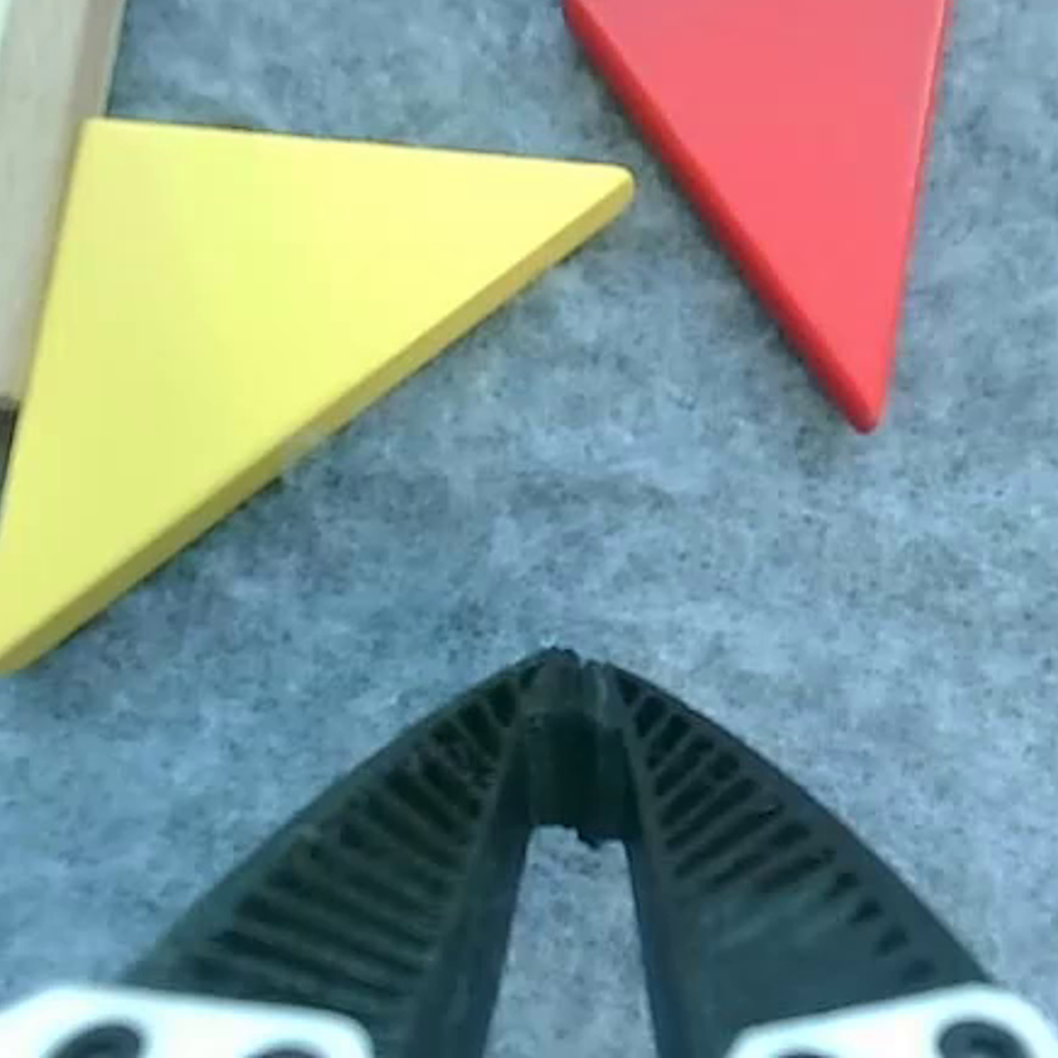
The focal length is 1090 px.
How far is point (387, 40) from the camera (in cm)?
14.4
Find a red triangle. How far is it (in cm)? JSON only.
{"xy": [764, 30], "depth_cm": 13.6}
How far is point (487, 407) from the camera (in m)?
0.14
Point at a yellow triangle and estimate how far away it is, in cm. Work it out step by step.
Location: (251, 280)
Endpoints: (83, 137), (314, 438)
Apparent size = sqrt((314 - 83)^2 + (438 - 137)^2) = 379 px
Real size: about 4.7 cm
Depth = focal length * real size / apparent size = 1090 * 4.7 / 379 = 13.5 cm
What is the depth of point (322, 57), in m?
0.14
